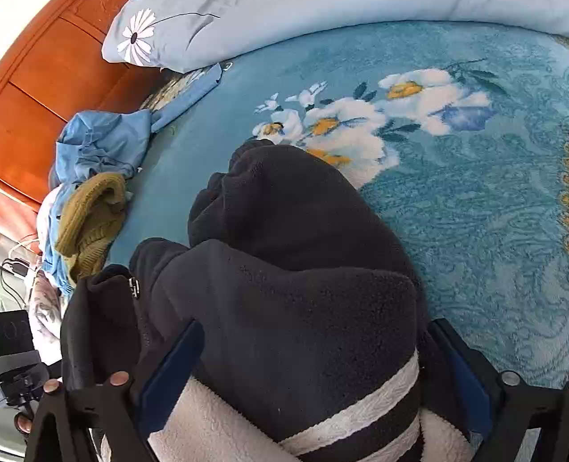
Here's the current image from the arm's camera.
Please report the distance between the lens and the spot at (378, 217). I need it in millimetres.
158mm
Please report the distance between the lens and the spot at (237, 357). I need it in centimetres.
10.9cm
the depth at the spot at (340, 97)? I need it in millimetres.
227mm
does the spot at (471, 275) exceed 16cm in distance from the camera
nope
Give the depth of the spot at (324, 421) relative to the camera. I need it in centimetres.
7.9cm
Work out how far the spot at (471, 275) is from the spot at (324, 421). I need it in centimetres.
9.8cm
